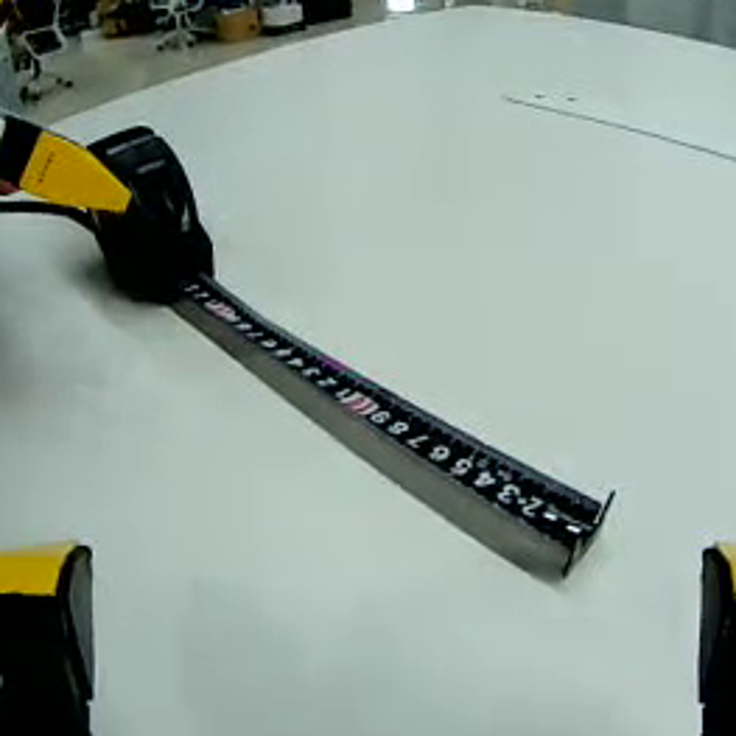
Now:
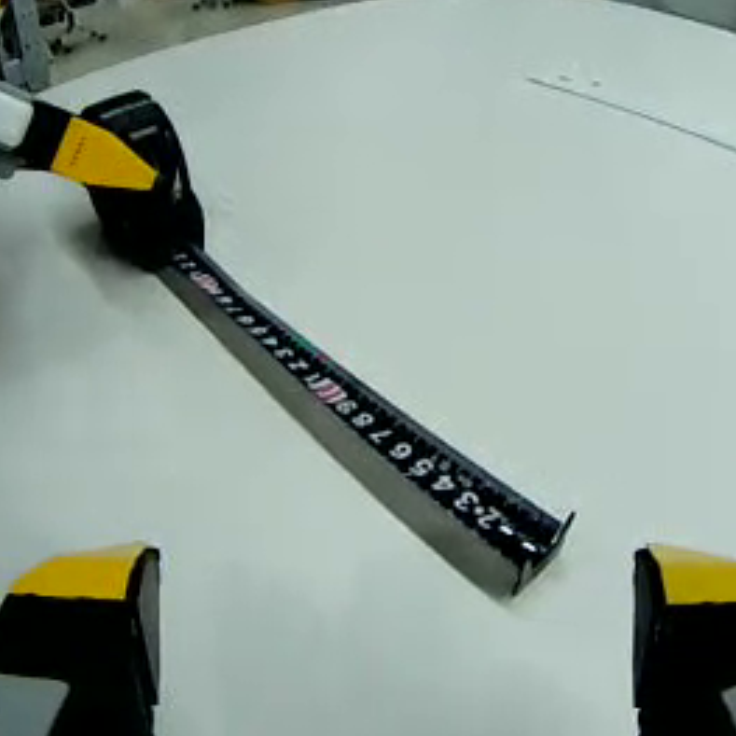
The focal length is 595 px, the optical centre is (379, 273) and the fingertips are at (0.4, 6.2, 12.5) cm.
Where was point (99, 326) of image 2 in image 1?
[114, 360]
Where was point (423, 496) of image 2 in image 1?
[468, 494]
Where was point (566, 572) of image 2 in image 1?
[613, 549]
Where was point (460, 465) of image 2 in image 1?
[498, 461]
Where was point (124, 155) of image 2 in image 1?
[100, 178]
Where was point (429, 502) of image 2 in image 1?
[474, 498]
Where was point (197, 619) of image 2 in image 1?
[224, 638]
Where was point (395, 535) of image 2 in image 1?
[442, 534]
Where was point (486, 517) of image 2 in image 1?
[529, 506]
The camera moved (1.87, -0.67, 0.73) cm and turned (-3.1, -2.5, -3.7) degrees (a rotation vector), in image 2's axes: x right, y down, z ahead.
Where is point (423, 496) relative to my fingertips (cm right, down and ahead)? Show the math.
Match in image 1: (468, 494)
Lens distortion: small
With the camera's turn undone = (468, 494) rotated by (3.1, 2.5, 3.7) degrees = (480, 465)
Shift in x = 480 - 423 = 57 px
Pixels from centre = 480 - 379 = 101 px
Depth = (focal length * move right - pixels from centre * move ahead) / shift = (595 * 1.87 - 101 * 0.73) / 57 = (1112.65 - 73.73) / 57 = 1038.92 / 57 = 18.2 cm
Right of the camera: about 1.4 cm
Down from the camera: about 7.2 cm
Offset = (right, down, depth) - fingertips = (1.4, 7.2, 18.2) - (0.4, 6.2, 12.5) = (1.0, 1.0, 5.7) cm
If I closed now, would that point be between the fingertips? no
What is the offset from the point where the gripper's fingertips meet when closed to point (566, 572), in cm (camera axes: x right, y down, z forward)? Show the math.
Match in image 1: (613, 549)
Lens distortion: too large to triangulate
Depth by eye: about 17.1 cm
Right of the camera: about 6.1 cm
Down from the camera: about 9.8 cm
Offset = (right, down, depth) - fingertips = (6.1, 9.8, 17.1) - (0.4, 6.2, 12.5) = (5.7, 3.6, 4.6) cm
If I closed now, would that point be between the fingertips? no
